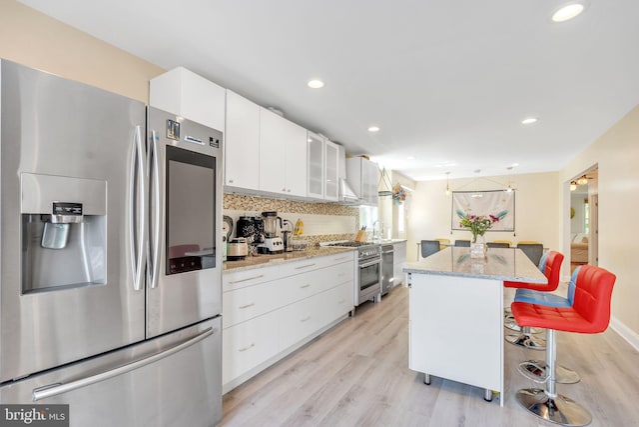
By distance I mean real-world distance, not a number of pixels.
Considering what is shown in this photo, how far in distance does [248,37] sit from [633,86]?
3355mm

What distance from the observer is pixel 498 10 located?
1744 millimetres

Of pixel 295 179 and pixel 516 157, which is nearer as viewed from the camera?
pixel 295 179

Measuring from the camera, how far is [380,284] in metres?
4.73

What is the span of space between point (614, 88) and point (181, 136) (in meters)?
3.68

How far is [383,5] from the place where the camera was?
171 centimetres

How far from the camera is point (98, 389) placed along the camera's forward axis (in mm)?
1266

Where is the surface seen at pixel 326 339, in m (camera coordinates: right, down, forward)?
(0.08, 1.33, 3.22)

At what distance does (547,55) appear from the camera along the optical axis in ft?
7.28

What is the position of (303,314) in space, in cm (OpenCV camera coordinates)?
(-16, 98, 295)

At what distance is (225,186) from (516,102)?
9.78ft

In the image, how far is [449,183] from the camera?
8680 millimetres

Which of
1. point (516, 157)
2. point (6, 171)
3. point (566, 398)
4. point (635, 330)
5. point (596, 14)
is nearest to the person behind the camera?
point (6, 171)

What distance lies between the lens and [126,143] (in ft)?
4.55

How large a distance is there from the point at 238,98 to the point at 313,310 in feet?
7.01

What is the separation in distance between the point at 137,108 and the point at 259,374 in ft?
6.96

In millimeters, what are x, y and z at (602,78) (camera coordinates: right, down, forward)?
(2394, -1140, 2574)

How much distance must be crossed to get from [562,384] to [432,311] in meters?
1.21

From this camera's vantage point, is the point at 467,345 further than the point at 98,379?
Yes

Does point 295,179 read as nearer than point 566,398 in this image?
No

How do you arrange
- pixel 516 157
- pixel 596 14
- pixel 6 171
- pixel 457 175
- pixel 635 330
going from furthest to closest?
1. pixel 457 175
2. pixel 516 157
3. pixel 635 330
4. pixel 596 14
5. pixel 6 171

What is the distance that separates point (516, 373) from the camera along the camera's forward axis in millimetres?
2494

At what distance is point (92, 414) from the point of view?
1.25 metres
